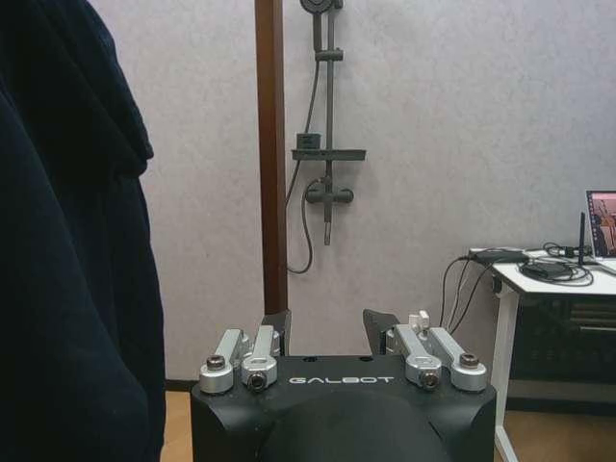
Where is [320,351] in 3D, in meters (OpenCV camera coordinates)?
(0.048, 0.522, 1.710)

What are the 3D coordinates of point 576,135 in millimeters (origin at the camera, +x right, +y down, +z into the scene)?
(1018, -387, 1441)

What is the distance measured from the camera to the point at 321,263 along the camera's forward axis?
163.0 centimetres

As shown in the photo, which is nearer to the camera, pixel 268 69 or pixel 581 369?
pixel 268 69

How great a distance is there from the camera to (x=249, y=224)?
1623 millimetres

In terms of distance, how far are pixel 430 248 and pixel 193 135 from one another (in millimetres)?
1092

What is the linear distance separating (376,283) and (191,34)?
1.267 metres

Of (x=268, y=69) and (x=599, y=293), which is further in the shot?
(x=599, y=293)

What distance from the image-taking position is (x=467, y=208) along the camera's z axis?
153.2 centimetres

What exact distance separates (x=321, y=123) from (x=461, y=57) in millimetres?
579

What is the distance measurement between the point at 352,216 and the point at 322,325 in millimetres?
508

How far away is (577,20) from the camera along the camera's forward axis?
1.364m

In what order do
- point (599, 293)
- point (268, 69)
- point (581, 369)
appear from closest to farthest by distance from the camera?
point (268, 69) < point (599, 293) < point (581, 369)

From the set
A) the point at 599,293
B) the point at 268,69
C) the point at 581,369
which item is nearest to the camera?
the point at 268,69

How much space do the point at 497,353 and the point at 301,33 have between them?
1428mm

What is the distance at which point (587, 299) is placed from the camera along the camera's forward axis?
1.035 metres

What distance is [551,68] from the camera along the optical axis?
55.21 inches

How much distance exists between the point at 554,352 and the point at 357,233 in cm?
86.6

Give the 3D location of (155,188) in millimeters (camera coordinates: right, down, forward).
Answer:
(-668, -207, 1628)

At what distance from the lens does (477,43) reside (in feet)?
4.617

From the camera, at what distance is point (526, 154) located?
1470 mm

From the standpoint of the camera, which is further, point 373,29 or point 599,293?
point 373,29

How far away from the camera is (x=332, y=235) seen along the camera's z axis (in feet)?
5.258
